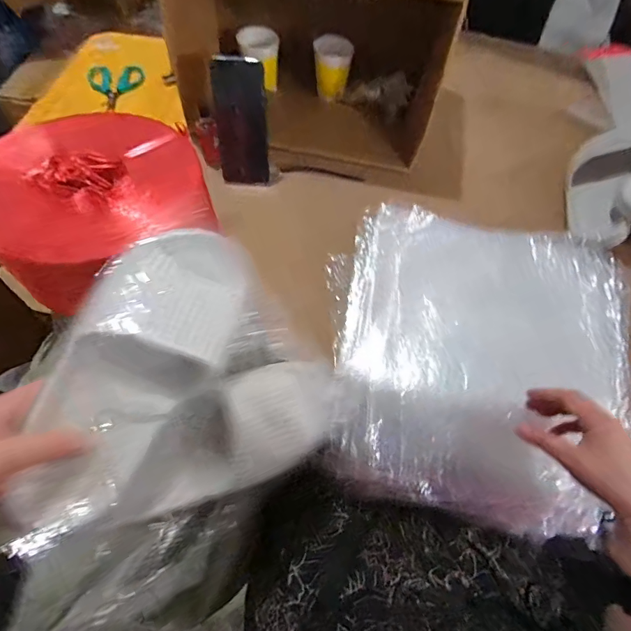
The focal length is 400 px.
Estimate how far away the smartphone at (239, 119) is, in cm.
60.9
